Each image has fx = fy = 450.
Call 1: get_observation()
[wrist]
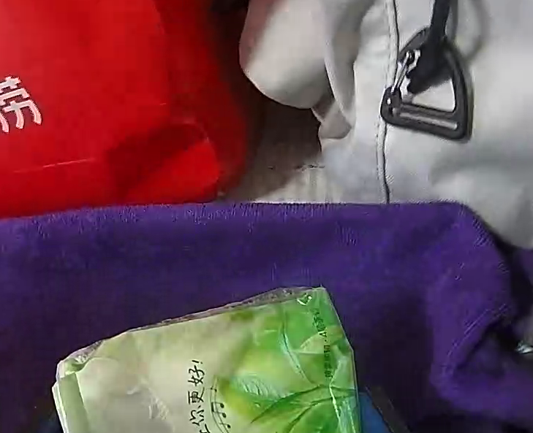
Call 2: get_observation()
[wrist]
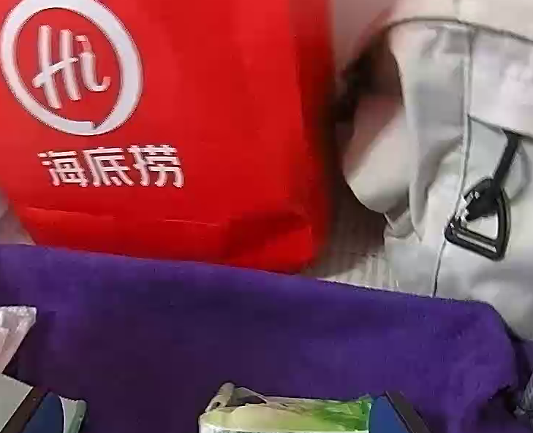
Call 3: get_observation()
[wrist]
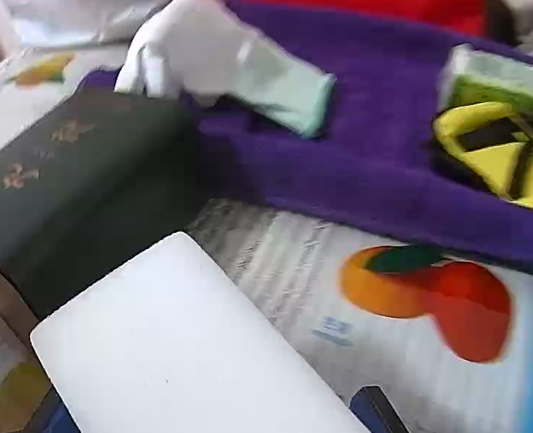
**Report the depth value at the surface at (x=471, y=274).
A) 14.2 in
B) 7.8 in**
B) 7.8 in

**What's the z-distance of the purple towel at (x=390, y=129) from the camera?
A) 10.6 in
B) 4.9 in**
A) 10.6 in

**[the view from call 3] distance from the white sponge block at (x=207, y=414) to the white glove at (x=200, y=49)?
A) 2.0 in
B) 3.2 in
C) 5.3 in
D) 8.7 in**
D) 8.7 in

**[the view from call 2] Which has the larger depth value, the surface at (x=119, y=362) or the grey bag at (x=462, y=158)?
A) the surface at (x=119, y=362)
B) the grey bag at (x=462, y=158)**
A) the surface at (x=119, y=362)

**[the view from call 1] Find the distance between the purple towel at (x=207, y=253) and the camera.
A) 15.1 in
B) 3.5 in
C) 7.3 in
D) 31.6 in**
C) 7.3 in

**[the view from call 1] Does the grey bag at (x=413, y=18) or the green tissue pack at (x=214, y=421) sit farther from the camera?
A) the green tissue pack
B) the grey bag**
B) the grey bag

